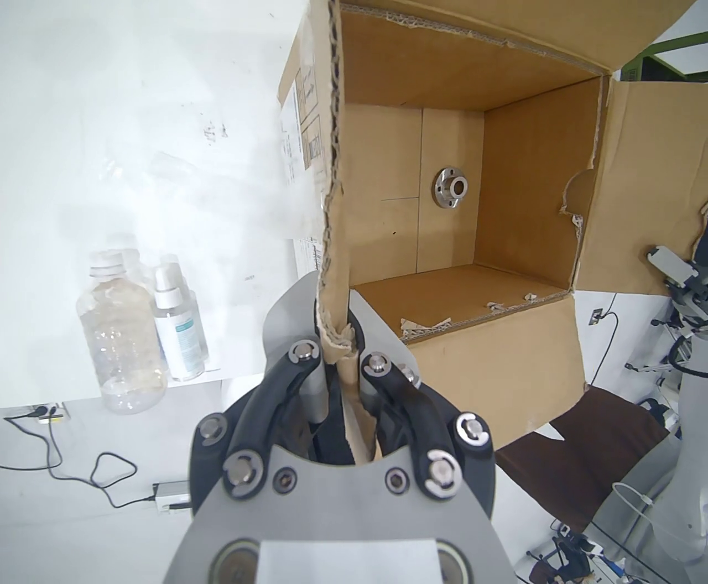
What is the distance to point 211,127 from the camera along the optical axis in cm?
27.6

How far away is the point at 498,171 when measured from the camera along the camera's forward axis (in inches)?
13.34

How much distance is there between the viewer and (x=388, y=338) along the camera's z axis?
0.357ft

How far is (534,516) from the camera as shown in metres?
2.892

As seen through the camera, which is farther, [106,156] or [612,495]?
[612,495]

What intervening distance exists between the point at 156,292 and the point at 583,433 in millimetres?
1053

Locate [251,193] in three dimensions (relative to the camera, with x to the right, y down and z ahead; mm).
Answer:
(-110, -120, 311)

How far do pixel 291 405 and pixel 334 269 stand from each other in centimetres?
5.1

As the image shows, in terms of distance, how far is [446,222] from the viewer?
370 mm

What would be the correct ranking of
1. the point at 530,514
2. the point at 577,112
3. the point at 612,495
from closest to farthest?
the point at 577,112
the point at 612,495
the point at 530,514

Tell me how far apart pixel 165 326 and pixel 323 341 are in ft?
0.895

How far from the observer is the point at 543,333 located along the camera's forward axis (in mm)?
262

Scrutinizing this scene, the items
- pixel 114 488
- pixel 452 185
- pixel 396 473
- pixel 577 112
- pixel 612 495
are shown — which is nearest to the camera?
pixel 396 473

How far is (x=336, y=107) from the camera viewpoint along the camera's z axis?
0.085 metres

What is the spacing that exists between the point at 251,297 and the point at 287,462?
31.4cm

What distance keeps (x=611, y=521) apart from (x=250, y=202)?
100.5 cm

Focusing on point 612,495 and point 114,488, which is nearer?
point 612,495

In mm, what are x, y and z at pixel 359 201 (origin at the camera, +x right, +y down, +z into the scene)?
(18, -112, 318)

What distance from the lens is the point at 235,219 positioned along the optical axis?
0.314 m

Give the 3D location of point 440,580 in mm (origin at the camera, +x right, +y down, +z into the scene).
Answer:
(17, 52, 44)

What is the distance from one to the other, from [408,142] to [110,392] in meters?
0.443

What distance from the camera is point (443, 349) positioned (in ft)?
0.719

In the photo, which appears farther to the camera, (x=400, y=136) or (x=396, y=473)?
(x=400, y=136)
